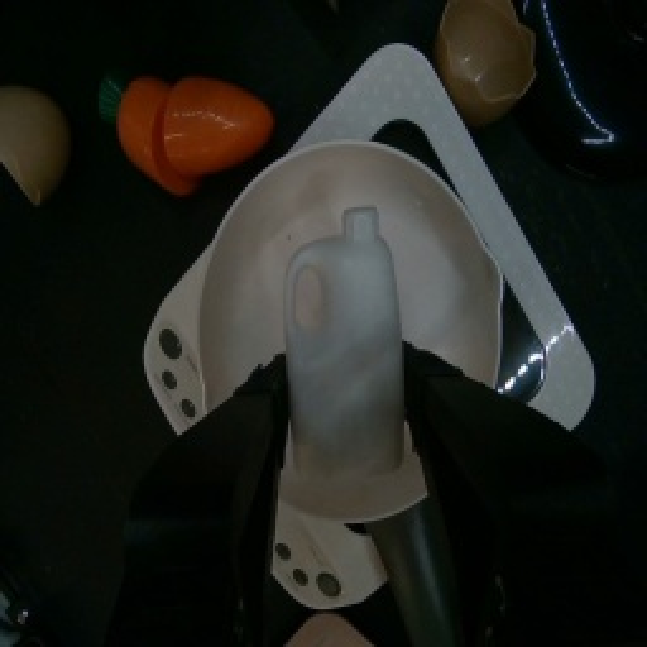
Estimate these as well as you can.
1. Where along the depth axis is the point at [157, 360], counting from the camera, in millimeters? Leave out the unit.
208
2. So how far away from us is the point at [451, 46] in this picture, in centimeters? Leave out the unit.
16.2
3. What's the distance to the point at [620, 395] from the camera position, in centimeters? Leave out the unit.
19.2
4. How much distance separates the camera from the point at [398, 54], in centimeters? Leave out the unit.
16.3
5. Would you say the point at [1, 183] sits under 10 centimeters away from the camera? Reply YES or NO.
NO
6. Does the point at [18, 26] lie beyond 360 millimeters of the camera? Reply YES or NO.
NO
